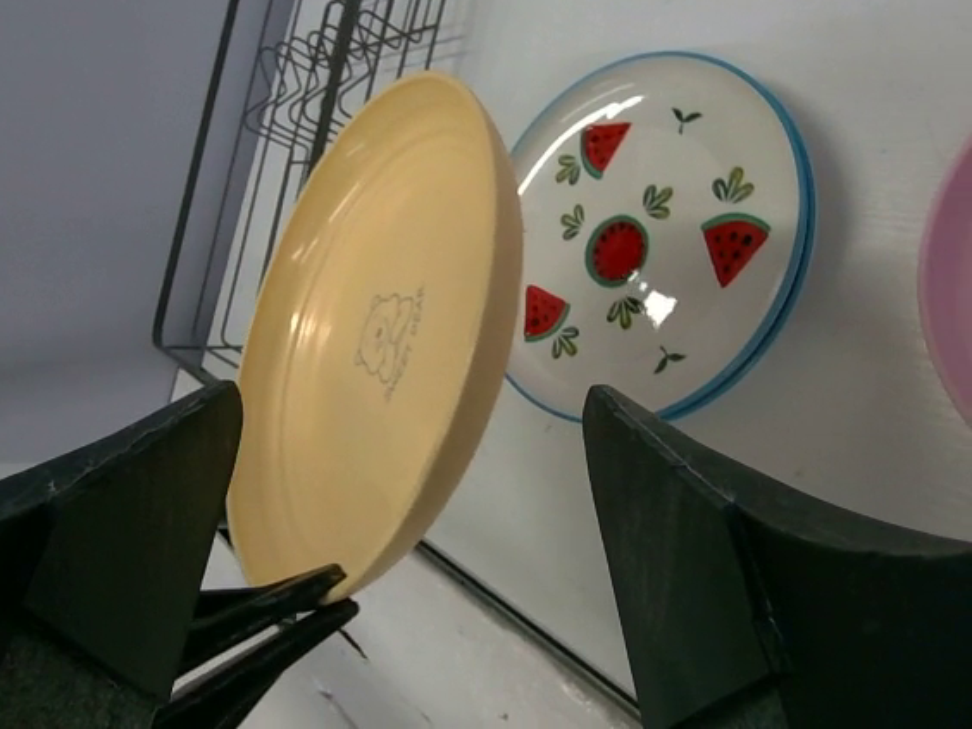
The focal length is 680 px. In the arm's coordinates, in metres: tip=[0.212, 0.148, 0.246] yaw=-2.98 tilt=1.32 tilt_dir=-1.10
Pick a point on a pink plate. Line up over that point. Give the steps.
Pink plate: pixel (947, 242)
Where the gripper would land: (834, 459)
Gap right in the image ≈ 0.061 m
Gap up in the image ≈ 0.076 m
Image right, in the arm's axes = (cos(yaw), sin(yaw)) = (cos(-2.98), sin(-2.98)) = (-0.987, -0.161)
Image up, in the arm's axes = (-sin(yaw), cos(yaw)) = (0.161, -0.987)
Move = gap right * image right + gap up * image up = 0.061 * (-0.987, -0.161) + 0.076 * (0.161, -0.987) = (-0.048, -0.085) m
New position = tip + move = (0.212, 0.148) + (-0.048, -0.085) = (0.164, 0.063) m
Length of the move = sqrt((-0.048)^2 + (-0.085)^2) = 0.098 m
Lined up to begin with (within 0.02 m)? 0.098 >= 0.02, so no
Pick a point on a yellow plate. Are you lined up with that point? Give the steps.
Yellow plate: pixel (373, 367)
Where the gripper would land: (834, 459)
Gap right in the image ≈ -0.097 m
Gap up in the image ≈ 0.031 m
Image right, in the arm's axes = (cos(yaw), sin(yaw)) = (cos(-2.98), sin(-2.98)) = (-0.987, -0.161)
Image up, in the arm's axes = (-sin(yaw), cos(yaw)) = (0.161, -0.987)
Move = gap right * image right + gap up * image up = -0.097 * (-0.987, -0.161) + 0.031 * (0.161, -0.987) = (0.101, -0.015) m
New position = tip + move = (0.212, 0.148) + (0.101, -0.015) = (0.313, 0.133) m
Length of the move = sqrt(0.101^2 + (-0.015)^2) = 0.102 m
Lined up (within 0.02 m)? 0.102 >= 0.02, so no
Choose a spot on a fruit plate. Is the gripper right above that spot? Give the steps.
Fruit plate: pixel (667, 190)
Where the gripper would land: (834, 459)
Gap right in the image ≈ -0.054 m
Gap up in the image ≈ 0.146 m
Image right, in the arm's axes = (cos(yaw), sin(yaw)) = (cos(-2.98), sin(-2.98)) = (-0.987, -0.161)
Image up, in the arm's axes = (-sin(yaw), cos(yaw)) = (0.161, -0.987)
Move = gap right * image right + gap up * image up = -0.054 * (-0.987, -0.161) + 0.146 * (0.161, -0.987) = (0.077, -0.135) m
New position = tip + move = (0.212, 0.148) + (0.077, -0.135) = (0.289, 0.013) m
Length of the move = sqrt(0.077^2 + (-0.135)^2) = 0.155 m
Lined up (within 0.02 m)? 0.155 >= 0.02, so no
